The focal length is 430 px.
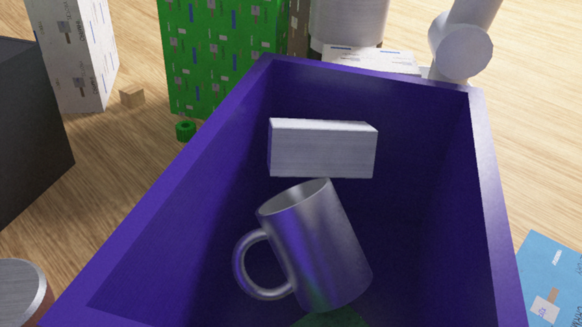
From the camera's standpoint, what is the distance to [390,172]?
43.4cm

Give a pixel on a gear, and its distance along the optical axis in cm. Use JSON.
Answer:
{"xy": [185, 130], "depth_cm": 56.1}

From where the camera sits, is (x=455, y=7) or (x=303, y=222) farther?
(x=455, y=7)

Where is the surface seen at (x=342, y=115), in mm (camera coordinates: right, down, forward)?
(49, -46, 410)

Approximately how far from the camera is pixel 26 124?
43.8cm

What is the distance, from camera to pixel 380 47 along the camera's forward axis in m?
0.49

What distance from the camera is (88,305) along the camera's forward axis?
0.607 feet

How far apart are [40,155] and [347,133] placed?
33.9 cm

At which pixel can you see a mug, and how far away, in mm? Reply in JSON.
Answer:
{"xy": [308, 248], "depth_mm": 322}

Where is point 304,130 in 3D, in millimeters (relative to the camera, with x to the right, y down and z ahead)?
(11, -27, 345)

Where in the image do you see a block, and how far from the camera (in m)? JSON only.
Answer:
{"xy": [132, 96], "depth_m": 0.621}

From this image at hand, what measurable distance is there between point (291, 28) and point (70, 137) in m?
0.36

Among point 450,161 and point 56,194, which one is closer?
point 450,161

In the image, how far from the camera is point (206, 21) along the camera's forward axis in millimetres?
528

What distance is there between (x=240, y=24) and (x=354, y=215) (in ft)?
0.87

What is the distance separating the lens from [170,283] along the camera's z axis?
0.881 ft

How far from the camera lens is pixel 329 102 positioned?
0.41 metres

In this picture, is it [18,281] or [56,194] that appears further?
[56,194]

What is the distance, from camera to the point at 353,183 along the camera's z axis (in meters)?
0.46

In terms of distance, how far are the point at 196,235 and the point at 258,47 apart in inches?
12.02
